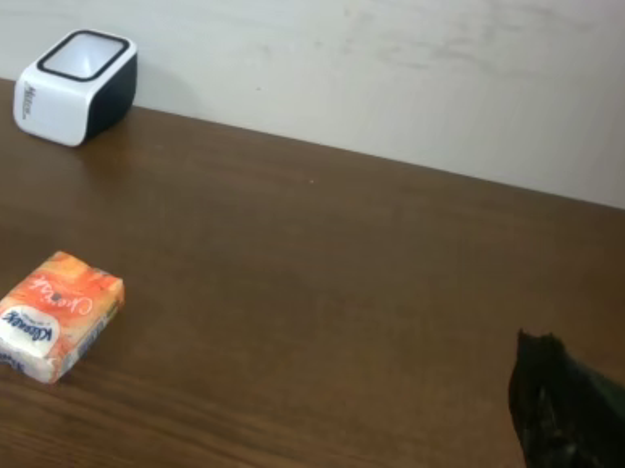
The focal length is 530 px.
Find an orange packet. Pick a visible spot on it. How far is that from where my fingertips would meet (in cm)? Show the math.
Where the fingertips would meet: at (236, 368), depth ~ 9.5 cm
Orange packet: at (42, 325), depth ~ 29.2 cm
Forward = object depth - fingertip depth = 29.2 - 9.5 = 19.7 cm
Right of the fingertips ~ -10.9 cm
Down from the fingertips ~ 4.9 cm
Straight-line distance = sqrt(forward**2 + right**2 + down**2) = sqrt(19.7**2 + (-10.9)**2 + 4.9**2) = 23.0 cm
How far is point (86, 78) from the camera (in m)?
0.536
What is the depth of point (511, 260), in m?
0.468
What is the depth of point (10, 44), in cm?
66.0
